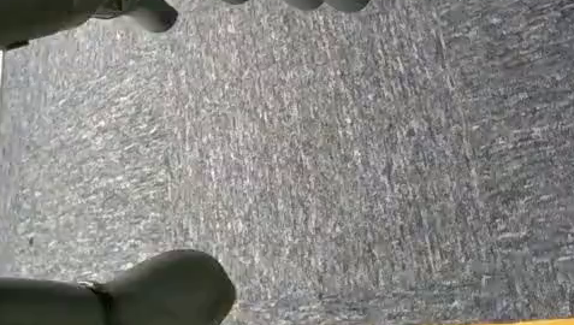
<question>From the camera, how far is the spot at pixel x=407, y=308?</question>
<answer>0.607 meters</answer>
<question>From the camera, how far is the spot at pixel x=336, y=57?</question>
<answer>0.704 meters</answer>
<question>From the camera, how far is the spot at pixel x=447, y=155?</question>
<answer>0.605 meters</answer>
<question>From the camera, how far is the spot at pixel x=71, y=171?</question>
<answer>0.995 meters</answer>
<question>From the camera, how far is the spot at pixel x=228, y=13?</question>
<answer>0.825 meters</answer>
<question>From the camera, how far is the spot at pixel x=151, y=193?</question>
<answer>0.863 meters</answer>
